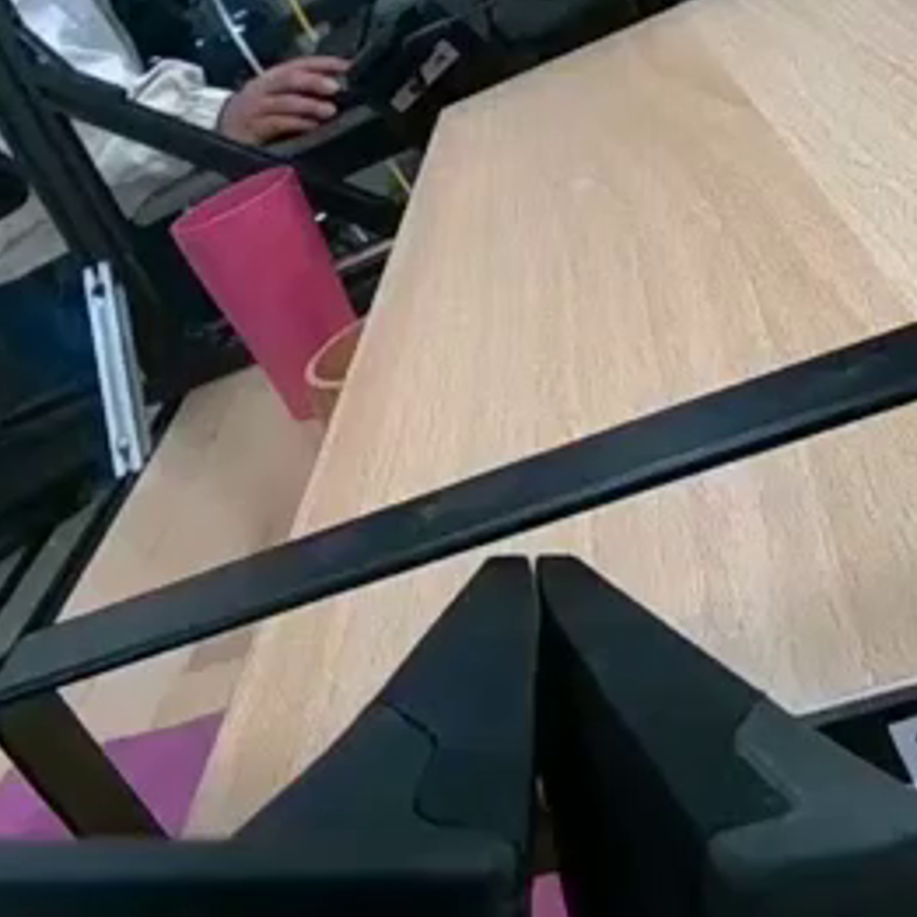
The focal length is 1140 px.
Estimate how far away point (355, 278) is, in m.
0.771
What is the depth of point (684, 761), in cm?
6.6
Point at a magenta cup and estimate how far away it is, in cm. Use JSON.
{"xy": [253, 246], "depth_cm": 63.1}
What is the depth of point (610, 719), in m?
0.074
